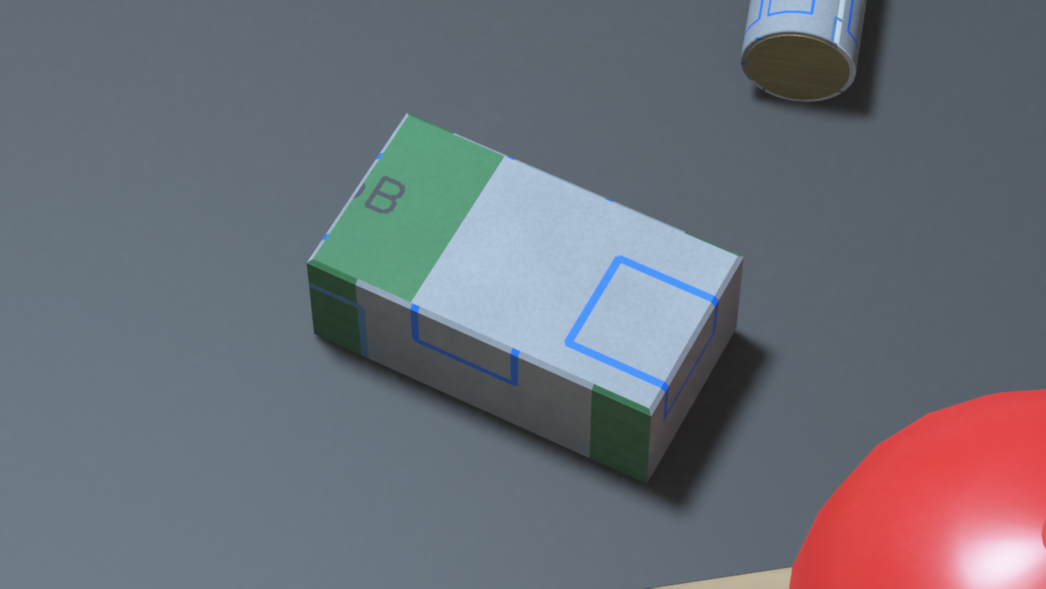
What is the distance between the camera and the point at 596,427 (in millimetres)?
541

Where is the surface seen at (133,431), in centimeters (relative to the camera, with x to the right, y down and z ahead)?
(-6.7, 2.4, 55.4)

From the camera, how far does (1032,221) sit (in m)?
0.578

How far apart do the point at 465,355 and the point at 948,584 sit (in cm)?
11.4

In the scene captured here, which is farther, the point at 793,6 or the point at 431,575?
the point at 793,6

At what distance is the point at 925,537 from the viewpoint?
46.4 centimetres

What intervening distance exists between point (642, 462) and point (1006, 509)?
94 millimetres

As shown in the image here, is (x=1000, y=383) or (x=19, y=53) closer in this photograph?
(x=1000, y=383)

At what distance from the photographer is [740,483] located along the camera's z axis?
0.549 meters

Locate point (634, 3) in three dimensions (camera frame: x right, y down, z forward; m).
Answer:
(0.021, -0.055, 0.605)

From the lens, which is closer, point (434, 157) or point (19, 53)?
point (434, 157)

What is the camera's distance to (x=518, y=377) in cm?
54.0

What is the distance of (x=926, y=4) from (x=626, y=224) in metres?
0.091

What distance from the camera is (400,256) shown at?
545mm

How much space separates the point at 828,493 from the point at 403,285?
81 mm

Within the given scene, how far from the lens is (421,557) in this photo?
0.541 meters

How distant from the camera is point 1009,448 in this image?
470 mm
